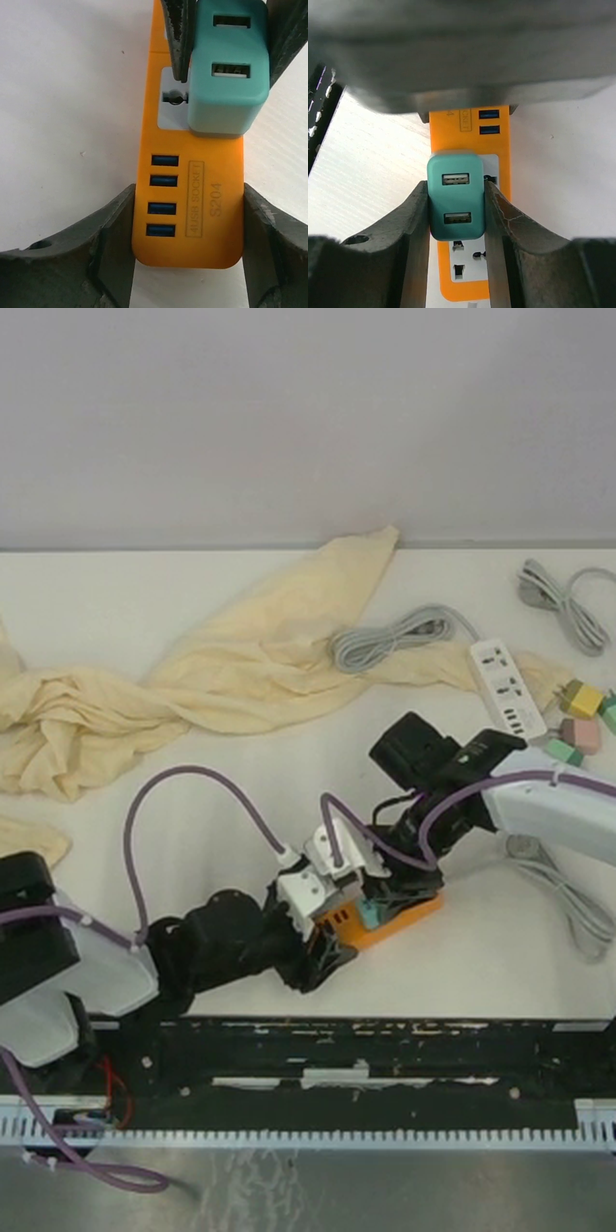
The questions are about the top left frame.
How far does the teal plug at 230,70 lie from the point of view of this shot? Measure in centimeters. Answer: Maybe 9.1 centimeters.
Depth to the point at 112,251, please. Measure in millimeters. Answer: About 93 millimeters.
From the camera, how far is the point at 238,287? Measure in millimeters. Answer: 141 millimeters or so.
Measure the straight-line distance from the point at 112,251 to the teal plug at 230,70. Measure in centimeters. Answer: That's roughly 7.1 centimeters.
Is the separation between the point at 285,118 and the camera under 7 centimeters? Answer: no
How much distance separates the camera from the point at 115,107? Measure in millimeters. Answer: Approximately 170 millimeters.
